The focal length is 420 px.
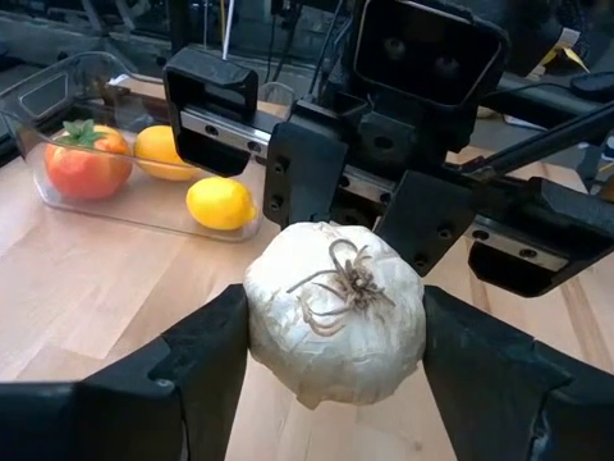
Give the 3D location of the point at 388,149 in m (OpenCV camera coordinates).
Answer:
(0.031, -0.031, 0.160)

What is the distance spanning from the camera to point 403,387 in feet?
1.03

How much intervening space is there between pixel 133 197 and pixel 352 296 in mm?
390

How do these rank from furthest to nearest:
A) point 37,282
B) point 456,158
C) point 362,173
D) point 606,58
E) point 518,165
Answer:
point 606,58
point 456,158
point 518,165
point 37,282
point 362,173

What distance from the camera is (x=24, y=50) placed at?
8.879 feet

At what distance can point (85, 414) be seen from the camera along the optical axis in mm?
42

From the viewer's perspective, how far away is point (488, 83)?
0.14 meters

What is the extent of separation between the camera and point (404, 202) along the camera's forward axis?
0.15 m

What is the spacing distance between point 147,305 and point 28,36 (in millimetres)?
3428

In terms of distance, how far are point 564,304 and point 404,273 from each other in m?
0.39

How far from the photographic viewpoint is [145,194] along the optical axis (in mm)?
434

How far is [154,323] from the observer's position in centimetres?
32.5

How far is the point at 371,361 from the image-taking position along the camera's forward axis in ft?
0.29

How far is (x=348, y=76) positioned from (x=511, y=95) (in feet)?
2.15

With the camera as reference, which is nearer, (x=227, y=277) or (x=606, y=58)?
(x=227, y=277)

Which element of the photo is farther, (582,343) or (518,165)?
(518,165)

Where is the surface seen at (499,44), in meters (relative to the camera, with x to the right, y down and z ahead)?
(0.060, -0.058, 0.130)
